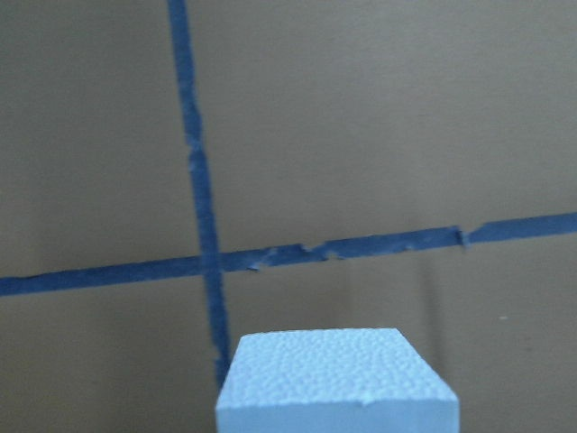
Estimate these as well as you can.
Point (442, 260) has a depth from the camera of 204 millimeters.
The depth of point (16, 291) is 212 millimeters.
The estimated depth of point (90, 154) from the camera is 214 millimeters.
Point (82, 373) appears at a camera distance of 208 millimeters.
